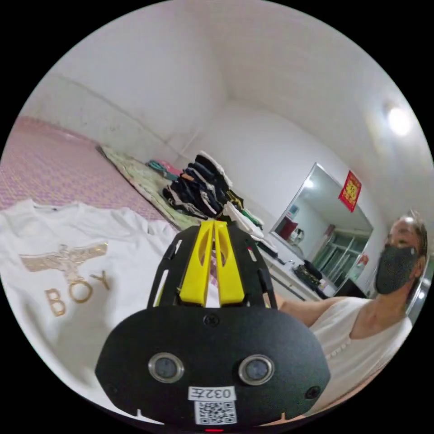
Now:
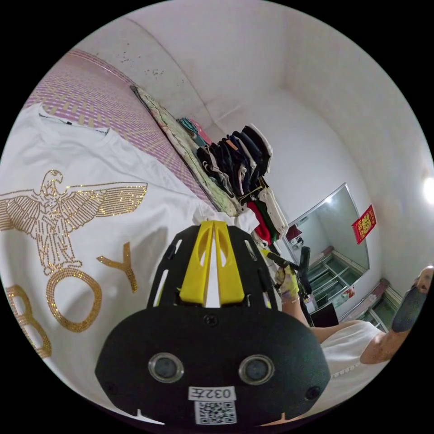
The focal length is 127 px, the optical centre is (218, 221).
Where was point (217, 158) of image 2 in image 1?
[178, 193]
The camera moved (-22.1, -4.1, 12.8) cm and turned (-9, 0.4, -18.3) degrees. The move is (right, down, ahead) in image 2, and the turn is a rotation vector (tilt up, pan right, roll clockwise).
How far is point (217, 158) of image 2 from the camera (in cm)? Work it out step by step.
Same point in image 1: (178, 193)
Lens distortion: small
With the camera's turn undone = (178, 193) rotated by (9, -0.4, 18.3) degrees = (189, 159)
Disparity in x = 189 - 217 = -28 px
Pixels from centre = 189 - 218 = -29 px
Depth = (focal length * move right - pixels from centre * move ahead) / disparity = (127 * (-22.1) - (-29) * 12.8) / (-28) = (-2806.7 - (-371.2)) / (-28) = -2435.5 / (-28) = 87.0 cm
